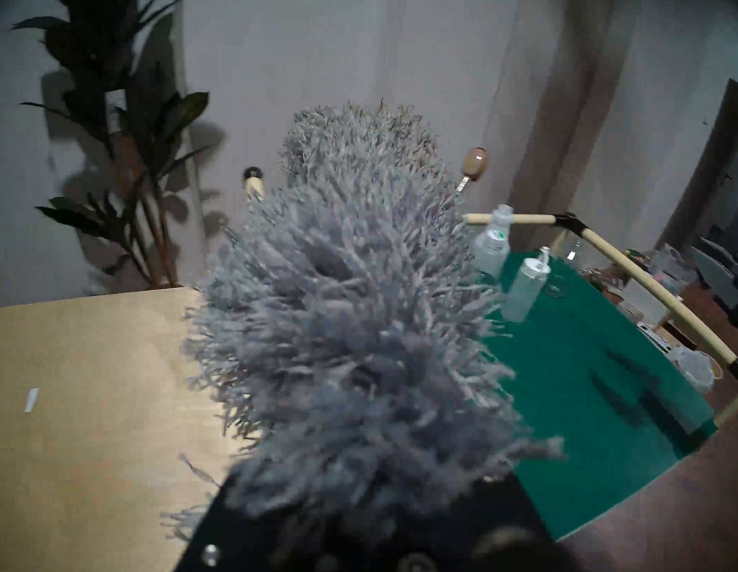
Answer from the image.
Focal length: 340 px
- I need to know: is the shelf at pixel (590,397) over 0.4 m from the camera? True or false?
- True.
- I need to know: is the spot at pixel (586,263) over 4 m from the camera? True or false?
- False.
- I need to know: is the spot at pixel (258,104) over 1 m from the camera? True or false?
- True.
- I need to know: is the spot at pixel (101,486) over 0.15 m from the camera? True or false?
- True.
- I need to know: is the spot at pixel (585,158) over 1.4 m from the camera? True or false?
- True.
